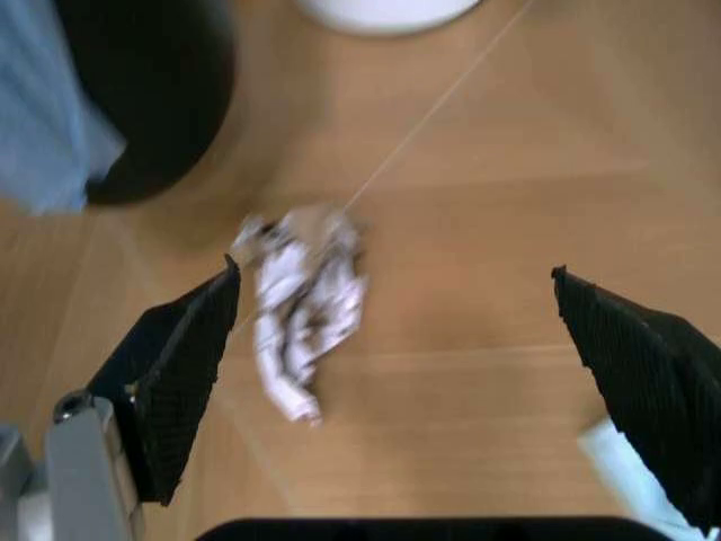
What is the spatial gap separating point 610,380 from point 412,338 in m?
0.214

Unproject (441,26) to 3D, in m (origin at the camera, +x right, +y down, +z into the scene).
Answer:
(0.109, -0.235, 0.456)

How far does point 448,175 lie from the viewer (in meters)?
0.366

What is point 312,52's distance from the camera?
46.1cm

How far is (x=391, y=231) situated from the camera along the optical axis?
0.349 m

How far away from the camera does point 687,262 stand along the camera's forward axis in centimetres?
30.6

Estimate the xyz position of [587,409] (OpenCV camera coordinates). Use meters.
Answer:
(0.177, 0.077, 0.272)

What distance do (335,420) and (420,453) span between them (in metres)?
0.069

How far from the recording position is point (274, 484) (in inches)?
10.87

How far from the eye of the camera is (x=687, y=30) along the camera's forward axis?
1.340 feet

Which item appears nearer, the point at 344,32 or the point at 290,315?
the point at 290,315

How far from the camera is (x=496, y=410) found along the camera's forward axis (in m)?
0.278

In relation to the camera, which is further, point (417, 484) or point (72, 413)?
point (417, 484)

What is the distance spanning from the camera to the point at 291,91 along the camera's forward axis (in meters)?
0.437

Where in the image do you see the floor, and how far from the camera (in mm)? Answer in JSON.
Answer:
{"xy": [484, 204], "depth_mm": 349}

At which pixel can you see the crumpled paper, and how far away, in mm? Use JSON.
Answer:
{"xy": [297, 306], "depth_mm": 277}

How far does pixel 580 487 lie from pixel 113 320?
0.410m

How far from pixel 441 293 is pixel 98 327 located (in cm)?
32.2

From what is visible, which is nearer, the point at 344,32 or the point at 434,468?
the point at 434,468
